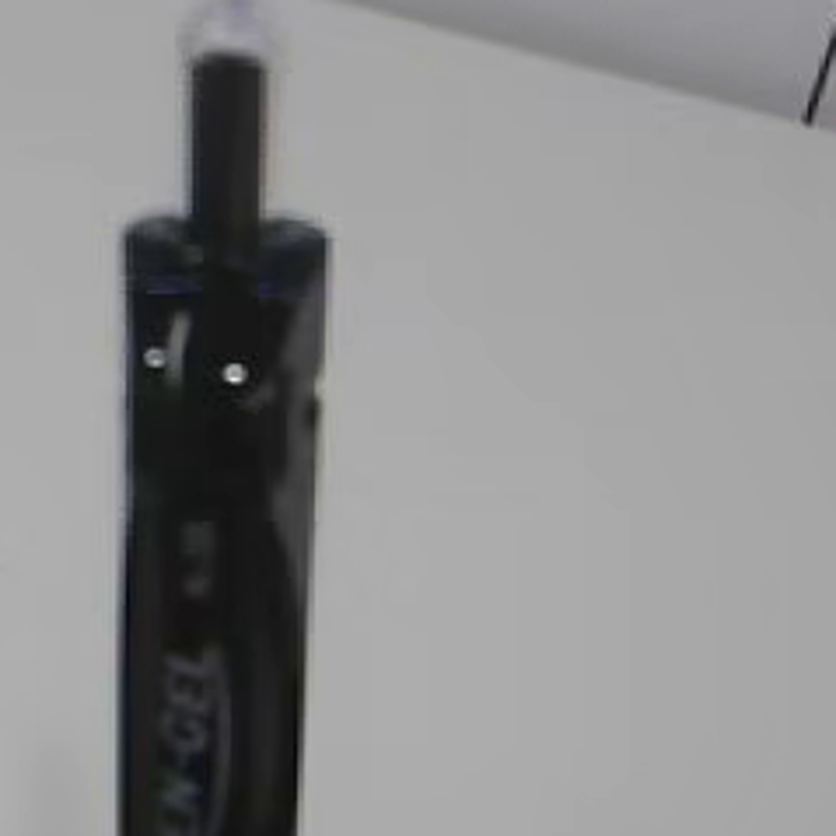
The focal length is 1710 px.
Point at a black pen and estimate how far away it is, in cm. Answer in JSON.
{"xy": [222, 278], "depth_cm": 9.3}
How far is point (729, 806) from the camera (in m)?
0.459
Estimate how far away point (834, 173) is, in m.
0.708
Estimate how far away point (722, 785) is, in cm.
46.4
